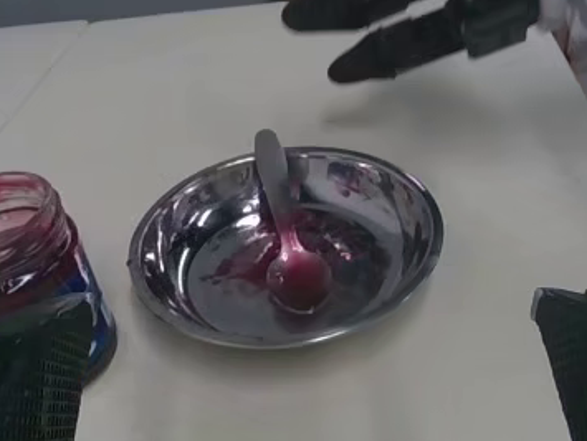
depth of the spot at (162, 263)
Give it in cm. Answer in a sentence.
=> It's 30cm away.
Farther one, the spot at (321, 380) or the spot at (468, 175)? Tell me briefly.
=> The spot at (468, 175), by depth.
Can you measure the spot at (558, 303) to the spot at (162, 263)? Give it in cm. Tell me briefly.
=> Roughly 22cm in a straight line.
For my depth test, please say which of the spot at (558, 303) and the spot at (184, 379) is the farther object. Answer in a sentence.
=> The spot at (184, 379) is farther.
Find the distance between the spot at (372, 369) and the camera. Give it in cm. Tell me briefly.
=> 26cm, roughly.
what is distance of the spot at (460, 299) to the camera
Give it in cm. Tell me briefly.
=> Approximately 28cm.
